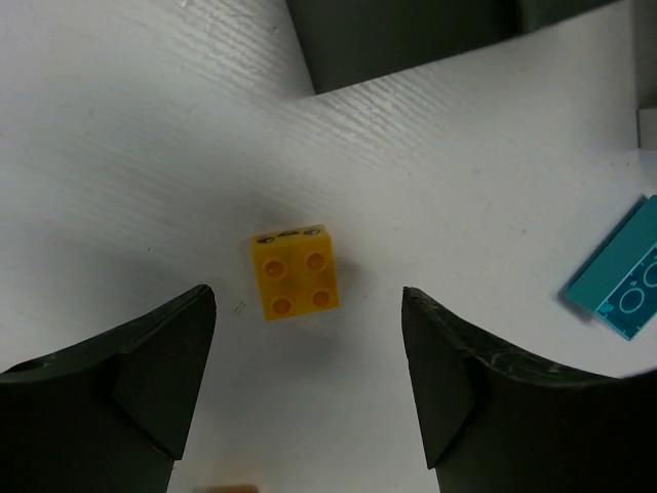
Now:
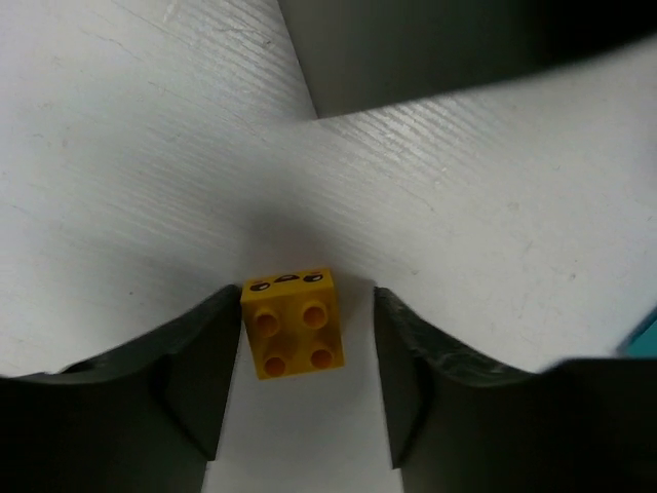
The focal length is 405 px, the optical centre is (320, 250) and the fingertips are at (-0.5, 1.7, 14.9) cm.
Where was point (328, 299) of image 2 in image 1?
[327, 247]
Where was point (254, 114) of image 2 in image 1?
[259, 90]
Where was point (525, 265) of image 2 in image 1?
[485, 222]
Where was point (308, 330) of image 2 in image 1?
[310, 274]
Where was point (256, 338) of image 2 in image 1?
[264, 282]
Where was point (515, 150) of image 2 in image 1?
[478, 124]
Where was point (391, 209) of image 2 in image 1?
[376, 174]
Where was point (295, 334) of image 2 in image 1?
[298, 278]
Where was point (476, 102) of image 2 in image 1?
[446, 82]
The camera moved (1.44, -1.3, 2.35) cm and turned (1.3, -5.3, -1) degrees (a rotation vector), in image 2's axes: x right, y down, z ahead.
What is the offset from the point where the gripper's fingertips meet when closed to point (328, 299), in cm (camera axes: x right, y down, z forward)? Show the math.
Same point in image 1: (327, 247)
Lens distortion: small
With the camera's turn undone = (327, 247) rotated by (-1.3, 5.3, 1) degrees = (365, 257)
Disparity in y = 257 - 299 = -42 px
Pixels from centre = 257 - 250 = 7 px
Depth = (focal length · move down - pixels from centre · move ahead) / disparity = (405 · (-1.3) - 7 · 2.35) / (-42) = (-526.5 - 16.45) / (-42) = -542.95 / (-42) = 12.9 cm
Right of the camera = (x - centre x) · depth / focal length = (328 - 320) · 12.9 / 405 = 0.3 cm
Down from the camera = (y - centre y) · depth / focal length = (299 - 250) · 12.9 / 405 = 1.6 cm
From the fingertips = (right, down, depth) - fingertips = (0.3, 1.6, 12.9) - (-0.5, 1.7, 14.9) = (0.8, -0.1, -2.0) cm
Would the fingertips close on that exact spot? maybe
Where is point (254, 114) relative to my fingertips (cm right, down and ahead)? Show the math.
Same point in image 1: (259, 90)
Lens distortion: small
With the camera's turn undone = (259, 90) rotated by (-1.3, 5.3, 1) degrees = (300, 101)
Disparity in x = 300 - 254 = 46 px
Pixels from centre = 300 - 320 = -20 px
Depth = (focal length · move right - pixels from centre · move ahead) / disparity = (405 · 1.44 - (-20) · 2.35) / 46 = (583.2 - (-47)) / 46 = 630.2 / 46 = 13.7 cm
Right of the camera = (x - centre x) · depth / focal length = (254 - 320) · 13.7 / 405 = -2.2 cm
Down from the camera = (y - centre y) · depth / focal length = (114 - 250) · 13.7 / 405 = -4.6 cm
From the fingertips = (right, down, depth) - fingertips = (-2.2, -4.6, 13.7) - (-0.5, 1.7, 14.9) = (-1.7, -6.3, -1.2) cm
Would the fingertips close on that exact spot? no
